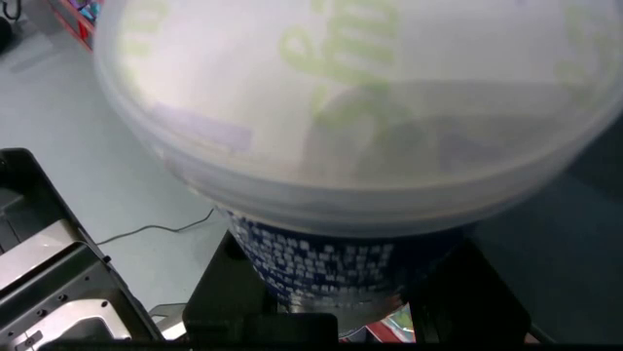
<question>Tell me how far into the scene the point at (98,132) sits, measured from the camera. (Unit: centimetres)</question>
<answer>159.0 cm</answer>
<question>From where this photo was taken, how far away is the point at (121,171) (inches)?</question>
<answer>57.7 in</answer>
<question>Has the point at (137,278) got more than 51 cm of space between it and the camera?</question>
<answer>yes</answer>
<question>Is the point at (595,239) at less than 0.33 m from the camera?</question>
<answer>yes</answer>
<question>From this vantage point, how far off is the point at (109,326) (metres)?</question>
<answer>0.405 m</answer>
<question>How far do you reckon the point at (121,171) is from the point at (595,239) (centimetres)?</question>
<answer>163.3 cm</answer>
